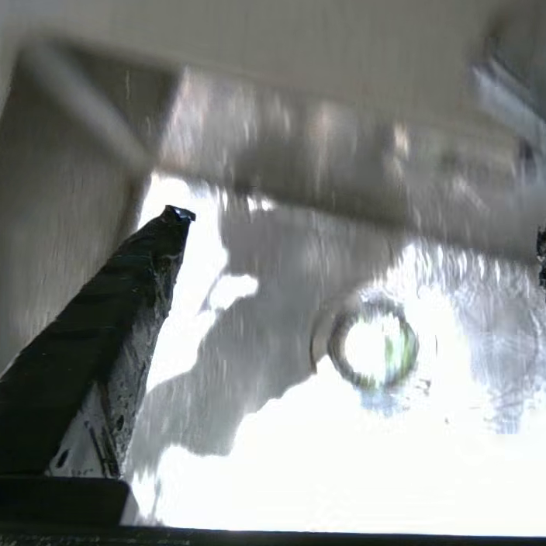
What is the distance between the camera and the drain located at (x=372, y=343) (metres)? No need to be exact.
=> 0.48 metres or so.
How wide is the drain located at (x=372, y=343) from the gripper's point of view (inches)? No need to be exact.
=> 3 inches or so.
